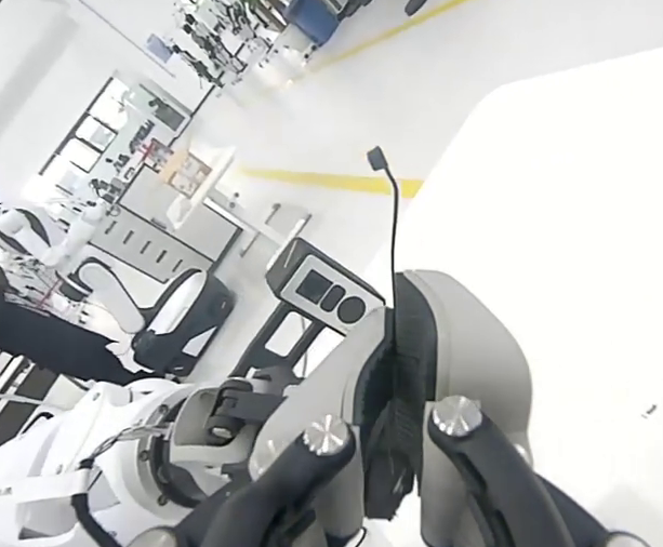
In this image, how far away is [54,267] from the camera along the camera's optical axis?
265.6 cm

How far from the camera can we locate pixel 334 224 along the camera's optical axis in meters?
2.698

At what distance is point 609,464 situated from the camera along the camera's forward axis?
1.017 feet

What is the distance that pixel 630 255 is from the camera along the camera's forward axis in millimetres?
390

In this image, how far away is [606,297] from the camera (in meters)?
0.384

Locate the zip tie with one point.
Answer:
(395, 231)

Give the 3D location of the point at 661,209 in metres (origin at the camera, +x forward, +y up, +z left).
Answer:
(0.391, 0.056, -0.292)

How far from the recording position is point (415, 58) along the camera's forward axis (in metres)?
3.116

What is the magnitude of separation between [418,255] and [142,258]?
335.5 centimetres

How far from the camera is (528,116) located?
24.61 inches

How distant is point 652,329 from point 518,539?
0.354m

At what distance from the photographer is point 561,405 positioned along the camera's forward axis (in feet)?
1.186

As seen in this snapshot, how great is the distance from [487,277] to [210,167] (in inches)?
101.49

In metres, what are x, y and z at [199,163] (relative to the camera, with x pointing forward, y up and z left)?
(2.891, 0.607, 0.714)

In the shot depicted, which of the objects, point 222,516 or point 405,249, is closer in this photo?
point 222,516

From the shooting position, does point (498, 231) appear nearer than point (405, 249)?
Yes

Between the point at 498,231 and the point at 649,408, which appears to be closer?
the point at 649,408

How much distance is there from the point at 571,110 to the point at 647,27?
4.812 feet
